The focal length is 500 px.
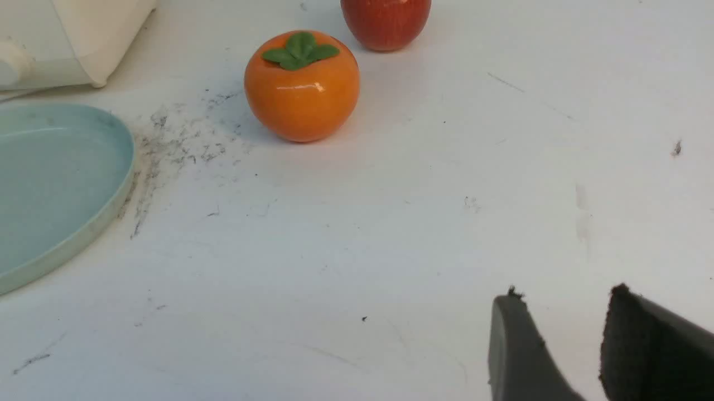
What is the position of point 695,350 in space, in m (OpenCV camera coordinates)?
(0.056, 0.024, 0.086)

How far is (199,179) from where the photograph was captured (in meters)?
0.350

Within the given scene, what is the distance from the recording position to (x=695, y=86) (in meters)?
0.408

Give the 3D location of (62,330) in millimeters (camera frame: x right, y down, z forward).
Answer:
(-159, 63, 264)

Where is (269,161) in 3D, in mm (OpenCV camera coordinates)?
(-71, -35, 362)

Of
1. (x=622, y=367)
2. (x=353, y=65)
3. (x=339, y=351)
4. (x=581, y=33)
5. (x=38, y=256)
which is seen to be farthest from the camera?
(x=581, y=33)

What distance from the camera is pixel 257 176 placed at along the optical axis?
35.0 centimetres

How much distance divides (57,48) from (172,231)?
0.199 meters

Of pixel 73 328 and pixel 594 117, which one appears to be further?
pixel 594 117

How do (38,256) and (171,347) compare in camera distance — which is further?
(38,256)

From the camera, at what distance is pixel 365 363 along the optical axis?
0.241m

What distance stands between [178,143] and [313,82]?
12.2 centimetres

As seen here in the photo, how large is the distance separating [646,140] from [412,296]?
0.217 meters

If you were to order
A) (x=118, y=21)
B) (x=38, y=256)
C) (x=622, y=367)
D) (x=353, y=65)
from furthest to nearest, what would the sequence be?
(x=118, y=21) → (x=353, y=65) → (x=38, y=256) → (x=622, y=367)

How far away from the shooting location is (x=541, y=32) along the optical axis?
1.619 ft

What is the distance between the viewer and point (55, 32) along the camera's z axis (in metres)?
0.383

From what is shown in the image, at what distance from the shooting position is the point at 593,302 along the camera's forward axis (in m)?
0.260

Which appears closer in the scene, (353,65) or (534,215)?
(534,215)

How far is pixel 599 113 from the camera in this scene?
38.7 centimetres

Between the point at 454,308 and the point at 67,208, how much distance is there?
256 mm

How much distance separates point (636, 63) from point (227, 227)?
14.56 inches

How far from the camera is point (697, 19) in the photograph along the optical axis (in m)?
0.497
